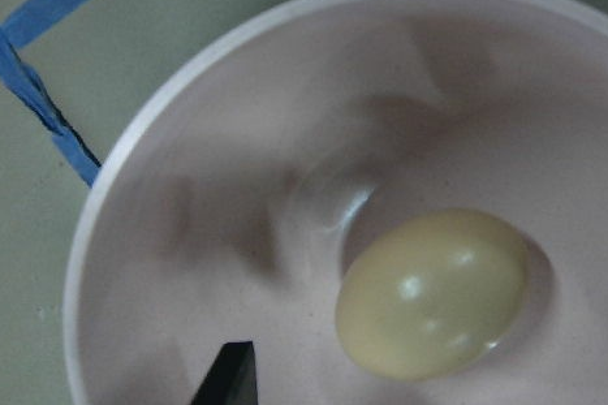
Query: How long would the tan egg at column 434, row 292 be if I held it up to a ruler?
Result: 5.8 cm
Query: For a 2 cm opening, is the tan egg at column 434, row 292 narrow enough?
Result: no
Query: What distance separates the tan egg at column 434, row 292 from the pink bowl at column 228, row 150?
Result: 6.5 cm
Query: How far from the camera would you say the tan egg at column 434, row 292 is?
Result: 16.1 cm
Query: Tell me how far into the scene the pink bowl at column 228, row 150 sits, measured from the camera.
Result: 15.0 cm
